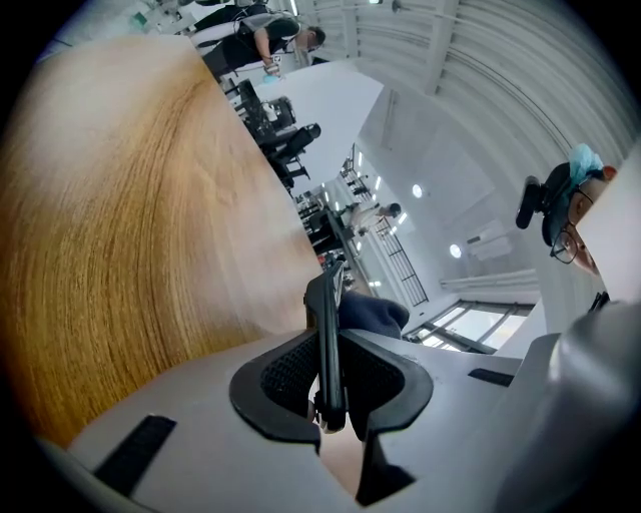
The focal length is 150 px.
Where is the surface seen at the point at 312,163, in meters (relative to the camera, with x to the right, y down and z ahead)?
(-0.344, -2.777, 4.197)

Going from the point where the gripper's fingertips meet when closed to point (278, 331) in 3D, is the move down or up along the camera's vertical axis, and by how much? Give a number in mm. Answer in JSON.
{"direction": "down", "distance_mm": 39}

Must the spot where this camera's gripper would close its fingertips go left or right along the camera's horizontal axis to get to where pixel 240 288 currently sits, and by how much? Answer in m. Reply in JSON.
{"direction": "left", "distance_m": 0.092}

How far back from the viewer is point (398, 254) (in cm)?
616.6

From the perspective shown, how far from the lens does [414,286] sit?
19.331 ft

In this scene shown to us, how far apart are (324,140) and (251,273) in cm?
451.8

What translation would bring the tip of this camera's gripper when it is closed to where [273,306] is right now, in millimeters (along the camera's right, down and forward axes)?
(-74, 14, 77)

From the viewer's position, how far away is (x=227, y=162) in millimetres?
214

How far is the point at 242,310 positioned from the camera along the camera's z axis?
0.127 metres

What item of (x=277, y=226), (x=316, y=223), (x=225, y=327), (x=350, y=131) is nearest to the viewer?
(x=225, y=327)

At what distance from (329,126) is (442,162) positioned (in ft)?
12.691

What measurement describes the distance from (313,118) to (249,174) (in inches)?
143.15

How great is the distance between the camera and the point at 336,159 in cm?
461.3

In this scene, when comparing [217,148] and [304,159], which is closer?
[217,148]

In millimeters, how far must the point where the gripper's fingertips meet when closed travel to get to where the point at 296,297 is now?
189

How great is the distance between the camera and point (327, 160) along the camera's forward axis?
440.8 centimetres

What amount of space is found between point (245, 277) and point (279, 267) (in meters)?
0.117

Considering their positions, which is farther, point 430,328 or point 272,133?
point 430,328

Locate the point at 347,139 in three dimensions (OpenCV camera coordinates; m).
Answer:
(0.682, -3.455, 3.870)

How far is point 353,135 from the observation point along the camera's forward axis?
380.8 cm

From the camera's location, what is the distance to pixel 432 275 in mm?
5821

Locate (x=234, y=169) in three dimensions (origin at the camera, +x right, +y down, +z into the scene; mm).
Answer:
(-167, -159, 237)

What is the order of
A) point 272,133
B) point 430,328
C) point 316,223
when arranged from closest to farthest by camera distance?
point 272,133 < point 316,223 < point 430,328

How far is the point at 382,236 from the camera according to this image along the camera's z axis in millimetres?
6373

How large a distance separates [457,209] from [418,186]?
6.137ft

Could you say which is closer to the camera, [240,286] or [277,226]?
[240,286]

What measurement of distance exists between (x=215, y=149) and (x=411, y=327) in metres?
6.384
